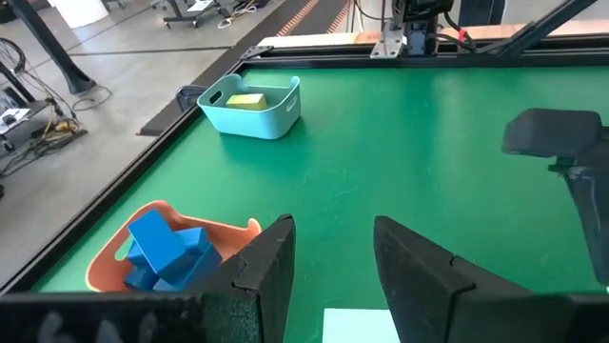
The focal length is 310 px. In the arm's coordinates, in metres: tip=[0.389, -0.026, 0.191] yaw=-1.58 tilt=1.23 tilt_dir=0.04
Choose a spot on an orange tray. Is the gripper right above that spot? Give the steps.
Orange tray: pixel (108, 267)
Spot straight below the gripper: below the image
Offset right in the image ≈ -0.225 m
Offset up in the image ≈ 0.098 m
Image right, in the arm's axes = (cos(yaw), sin(yaw)) = (cos(-1.58), sin(-1.58)) = (-0.009, -1.000)
Image up, in the arm's axes = (-sin(yaw), cos(yaw)) = (1.000, -0.009)
Move = offset right · image right + offset up · image up = -0.225 · (-0.009, -1.000) + 0.098 · (1.000, -0.009) = (0.100, 0.224) m
Target = tip + move = (0.389, -0.026) + (0.100, 0.224) = (0.489, 0.198) m
Length of the move = √(0.100² + 0.224²) = 0.245 m
Lined up (within 0.02 m)? 0.245 ≥ 0.02, so no
